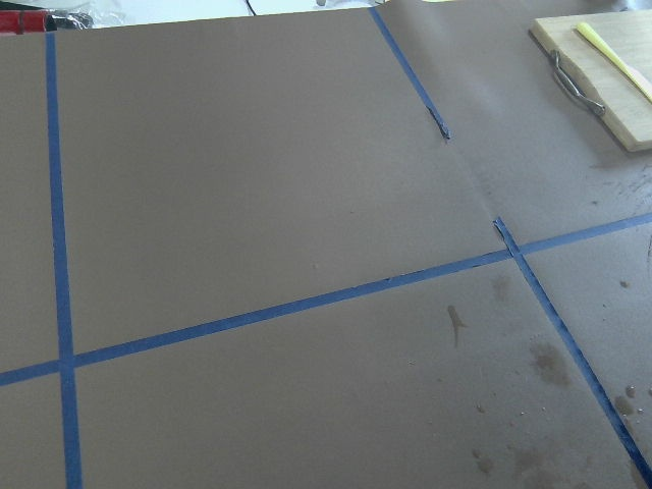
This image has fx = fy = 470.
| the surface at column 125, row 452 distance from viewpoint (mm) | 331 |
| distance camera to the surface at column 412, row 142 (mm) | 523 |
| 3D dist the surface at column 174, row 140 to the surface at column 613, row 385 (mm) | 466 |
